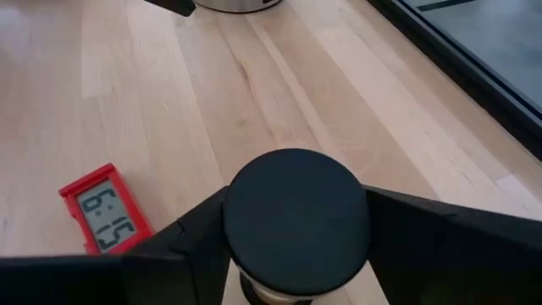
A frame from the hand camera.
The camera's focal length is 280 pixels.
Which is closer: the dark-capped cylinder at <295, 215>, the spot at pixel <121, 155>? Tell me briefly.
That's the dark-capped cylinder at <295, 215>.
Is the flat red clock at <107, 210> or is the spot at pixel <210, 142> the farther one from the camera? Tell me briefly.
The spot at pixel <210, 142> is more distant.
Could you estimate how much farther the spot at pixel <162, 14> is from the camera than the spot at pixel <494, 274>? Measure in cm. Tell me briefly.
Roughly 27.0 cm farther from the camera.
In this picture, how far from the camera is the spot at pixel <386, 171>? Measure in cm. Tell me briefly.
Approximately 20.8 cm.
